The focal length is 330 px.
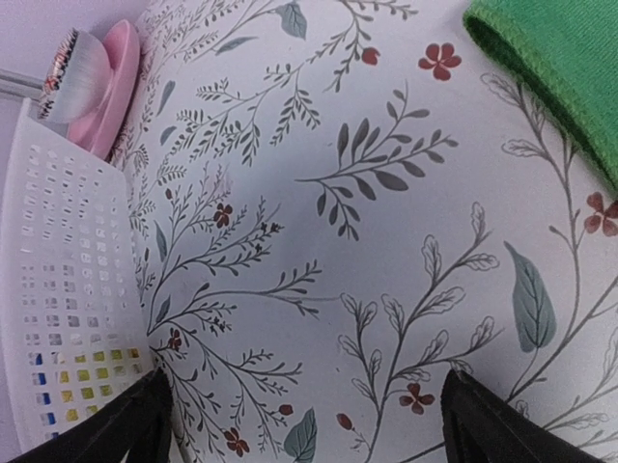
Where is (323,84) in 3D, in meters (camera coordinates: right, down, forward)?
(0.008, -0.064, 0.140)

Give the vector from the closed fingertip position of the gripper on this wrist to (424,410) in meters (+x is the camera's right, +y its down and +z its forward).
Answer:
(0.041, 0.013, 0.005)

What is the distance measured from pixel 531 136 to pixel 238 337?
0.153 metres

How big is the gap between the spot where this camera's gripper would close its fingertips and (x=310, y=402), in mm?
41

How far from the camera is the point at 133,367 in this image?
0.584 ft

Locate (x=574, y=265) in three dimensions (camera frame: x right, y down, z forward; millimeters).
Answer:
(81, 12, 76)

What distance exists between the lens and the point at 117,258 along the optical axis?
0.210 metres

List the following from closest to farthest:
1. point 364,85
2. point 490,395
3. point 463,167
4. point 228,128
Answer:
point 490,395
point 463,167
point 364,85
point 228,128

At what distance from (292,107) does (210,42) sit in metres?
0.112

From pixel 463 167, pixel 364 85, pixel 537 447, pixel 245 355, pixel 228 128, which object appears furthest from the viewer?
pixel 228 128

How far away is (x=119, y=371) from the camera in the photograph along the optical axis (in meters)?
0.166

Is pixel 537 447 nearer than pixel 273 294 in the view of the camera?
Yes

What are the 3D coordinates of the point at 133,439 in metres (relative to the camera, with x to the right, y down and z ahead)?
(-0.047, 0.058, 0.069)

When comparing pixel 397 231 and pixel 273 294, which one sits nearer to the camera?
pixel 397 231

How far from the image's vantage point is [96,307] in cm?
17.3

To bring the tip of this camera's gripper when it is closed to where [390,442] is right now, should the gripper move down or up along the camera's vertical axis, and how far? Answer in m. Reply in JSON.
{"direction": "down", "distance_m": 0.030}

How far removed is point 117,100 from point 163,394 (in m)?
0.273

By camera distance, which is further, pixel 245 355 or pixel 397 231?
pixel 245 355

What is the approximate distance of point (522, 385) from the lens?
8.1 cm

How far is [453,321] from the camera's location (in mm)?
98

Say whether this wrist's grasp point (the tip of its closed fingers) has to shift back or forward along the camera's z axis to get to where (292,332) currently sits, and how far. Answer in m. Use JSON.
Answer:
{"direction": "forward", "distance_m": 0.043}

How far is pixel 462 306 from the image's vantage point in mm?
97

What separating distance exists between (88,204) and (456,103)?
0.756 feet

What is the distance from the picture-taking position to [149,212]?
0.226 meters

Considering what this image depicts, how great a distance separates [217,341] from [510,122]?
6.62 inches

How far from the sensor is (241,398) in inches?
6.00

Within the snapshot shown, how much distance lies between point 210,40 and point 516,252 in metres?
0.228
